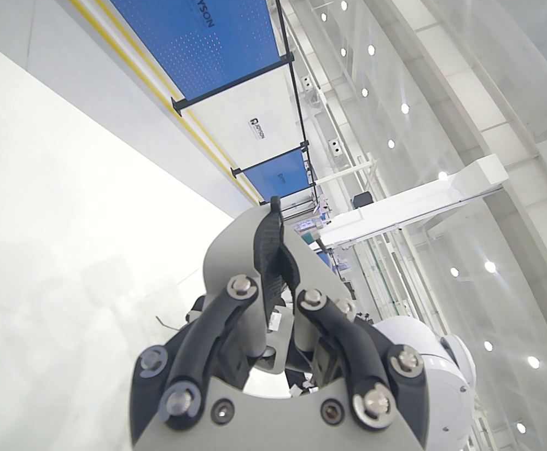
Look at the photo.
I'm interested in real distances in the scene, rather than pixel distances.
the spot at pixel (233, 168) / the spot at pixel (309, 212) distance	2.25 m
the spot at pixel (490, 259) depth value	3.92 m
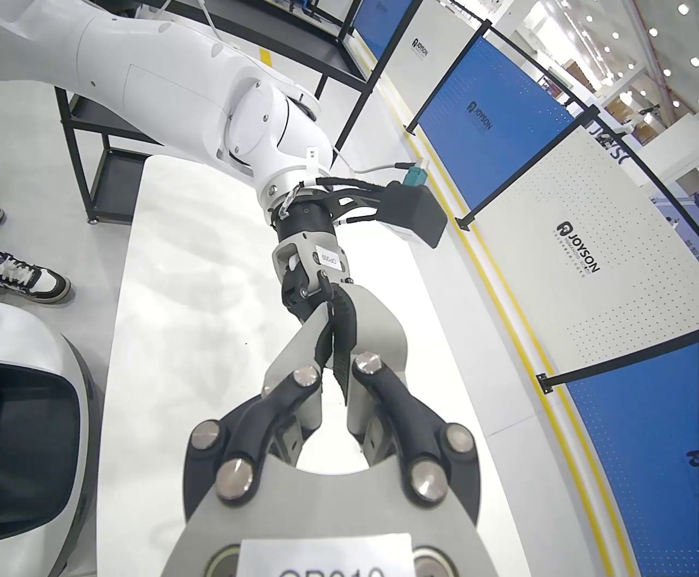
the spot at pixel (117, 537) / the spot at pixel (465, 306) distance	1.78 m
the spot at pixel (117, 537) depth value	0.23 m
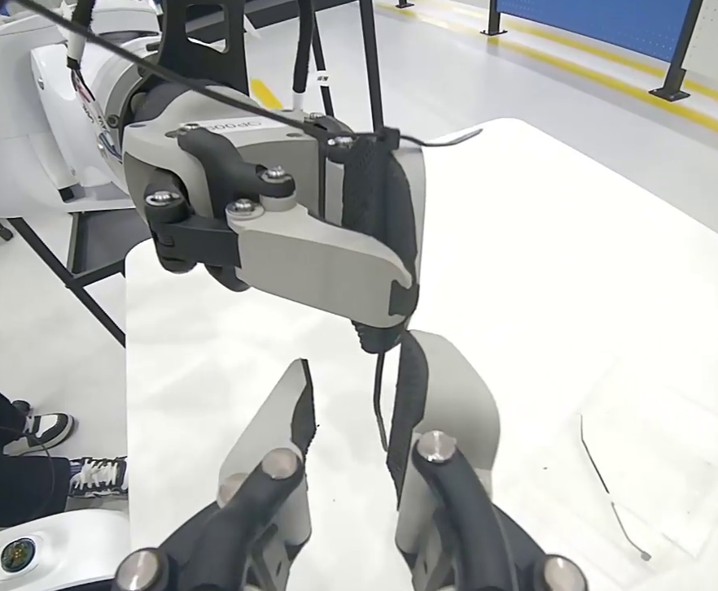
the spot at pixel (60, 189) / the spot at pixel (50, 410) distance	1.16 m
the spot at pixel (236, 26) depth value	0.19 m
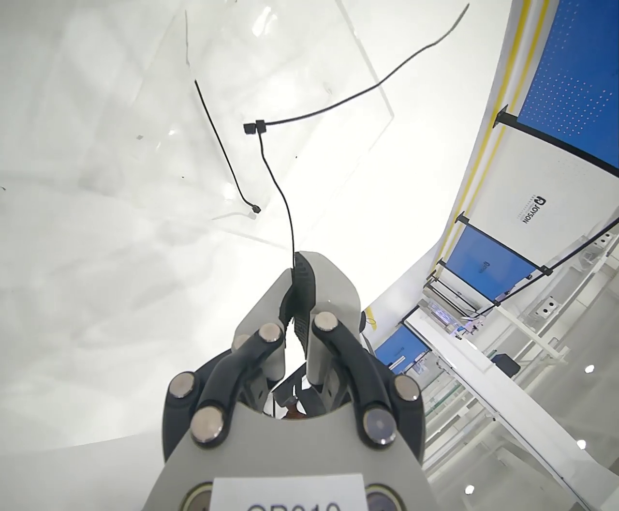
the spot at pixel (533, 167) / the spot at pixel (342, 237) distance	2.47 m
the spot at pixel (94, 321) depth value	0.15 m
